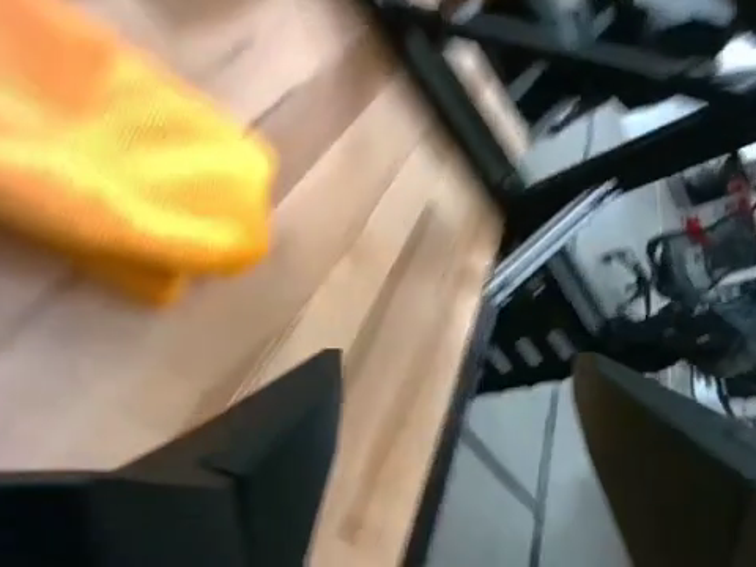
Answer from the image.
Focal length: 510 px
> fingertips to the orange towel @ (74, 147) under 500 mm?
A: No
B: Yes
B
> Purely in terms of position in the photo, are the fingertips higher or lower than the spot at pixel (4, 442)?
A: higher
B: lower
A
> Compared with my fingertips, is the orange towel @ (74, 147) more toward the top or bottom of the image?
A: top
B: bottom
A
